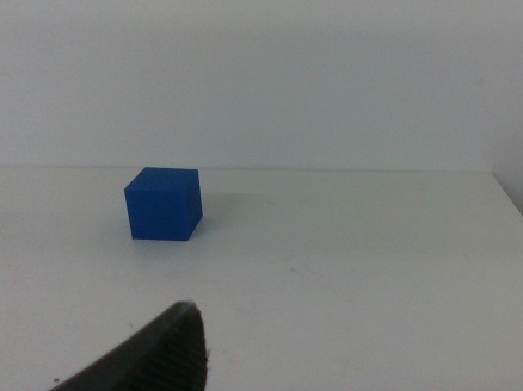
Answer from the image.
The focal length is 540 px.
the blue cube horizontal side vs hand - Left.
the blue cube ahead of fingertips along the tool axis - 345 mm.
